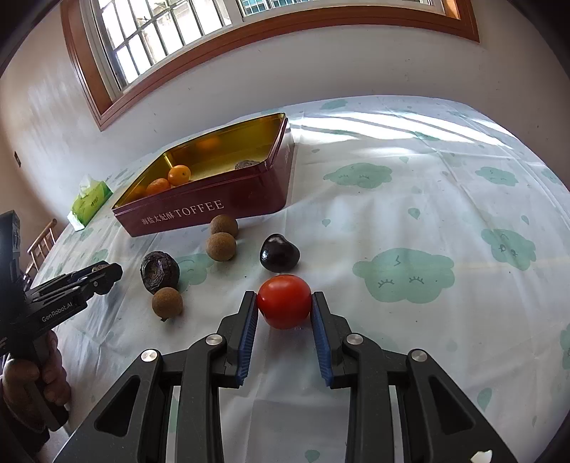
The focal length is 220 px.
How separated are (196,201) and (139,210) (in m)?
0.087

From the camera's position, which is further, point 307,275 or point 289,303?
point 307,275

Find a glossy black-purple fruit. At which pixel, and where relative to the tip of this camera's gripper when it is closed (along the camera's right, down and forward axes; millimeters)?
[280,253], offset (-3, -30, 16)

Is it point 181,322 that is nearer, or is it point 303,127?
point 181,322

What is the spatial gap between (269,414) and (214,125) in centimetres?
78.9

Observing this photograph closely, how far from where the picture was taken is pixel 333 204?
0.189m

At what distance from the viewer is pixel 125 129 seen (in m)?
0.676

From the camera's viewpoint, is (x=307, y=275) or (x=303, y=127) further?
(x=303, y=127)

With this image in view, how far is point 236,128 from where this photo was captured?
0.307 meters

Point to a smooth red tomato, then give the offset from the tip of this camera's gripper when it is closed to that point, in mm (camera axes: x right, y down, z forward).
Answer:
[284, 306], offset (-1, -5, -21)

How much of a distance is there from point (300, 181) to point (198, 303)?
0.521ft

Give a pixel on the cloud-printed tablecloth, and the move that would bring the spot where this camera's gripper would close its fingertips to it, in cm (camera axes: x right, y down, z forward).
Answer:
[409,213], offset (10.3, -6.1, 3.0)

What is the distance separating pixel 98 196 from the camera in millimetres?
416

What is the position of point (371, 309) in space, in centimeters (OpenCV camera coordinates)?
(5.2, 3.9, 11.9)

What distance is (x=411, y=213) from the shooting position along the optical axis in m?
0.159

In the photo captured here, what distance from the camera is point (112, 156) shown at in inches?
31.10

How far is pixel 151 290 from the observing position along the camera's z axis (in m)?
0.155

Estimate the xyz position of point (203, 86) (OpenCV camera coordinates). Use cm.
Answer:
(-26.3, -51.5, 55.0)

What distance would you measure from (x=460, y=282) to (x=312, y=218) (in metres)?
0.129

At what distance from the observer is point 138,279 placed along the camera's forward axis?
0.193 m
